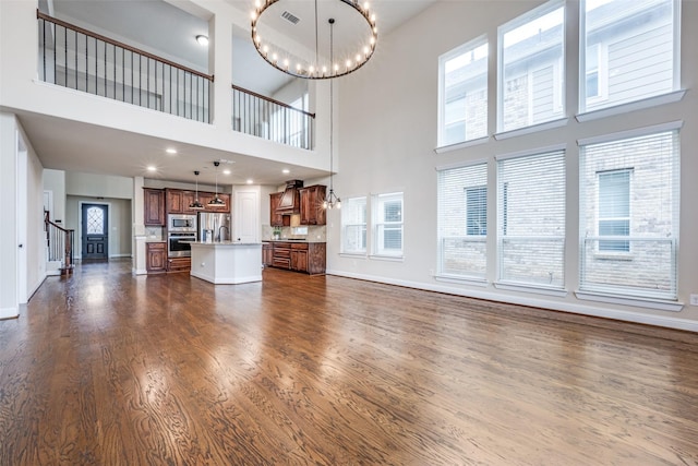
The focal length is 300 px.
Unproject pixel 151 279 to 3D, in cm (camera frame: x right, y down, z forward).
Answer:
(-450, 107, 685)

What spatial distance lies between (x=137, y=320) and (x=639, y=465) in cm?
444

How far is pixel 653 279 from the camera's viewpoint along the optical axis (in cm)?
355

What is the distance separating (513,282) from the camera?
4625 millimetres

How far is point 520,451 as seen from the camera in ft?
4.83

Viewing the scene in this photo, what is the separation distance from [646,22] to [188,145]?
664 centimetres

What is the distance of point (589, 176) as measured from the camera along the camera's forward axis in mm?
3977

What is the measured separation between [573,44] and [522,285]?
133 inches

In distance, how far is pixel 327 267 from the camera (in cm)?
805

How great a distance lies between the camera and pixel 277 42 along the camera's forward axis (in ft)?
21.9

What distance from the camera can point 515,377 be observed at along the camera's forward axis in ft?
7.39

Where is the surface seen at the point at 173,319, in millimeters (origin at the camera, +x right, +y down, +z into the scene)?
(-2127, 1047, 3660)

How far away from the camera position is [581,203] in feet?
13.1

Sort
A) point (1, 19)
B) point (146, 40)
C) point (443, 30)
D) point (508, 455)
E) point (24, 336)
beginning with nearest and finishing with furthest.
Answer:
point (508, 455), point (24, 336), point (1, 19), point (443, 30), point (146, 40)

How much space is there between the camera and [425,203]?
5.69 m

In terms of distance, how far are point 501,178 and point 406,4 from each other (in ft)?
12.4

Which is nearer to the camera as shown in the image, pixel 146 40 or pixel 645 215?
pixel 645 215

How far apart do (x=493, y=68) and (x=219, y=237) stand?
8033mm

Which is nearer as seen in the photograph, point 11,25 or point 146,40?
point 11,25

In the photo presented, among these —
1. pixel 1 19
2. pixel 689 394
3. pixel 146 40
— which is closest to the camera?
pixel 689 394

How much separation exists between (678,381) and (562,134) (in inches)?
125

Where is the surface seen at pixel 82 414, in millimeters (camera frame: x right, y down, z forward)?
(-1533, 1041, 1731)

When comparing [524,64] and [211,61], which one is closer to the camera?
[524,64]
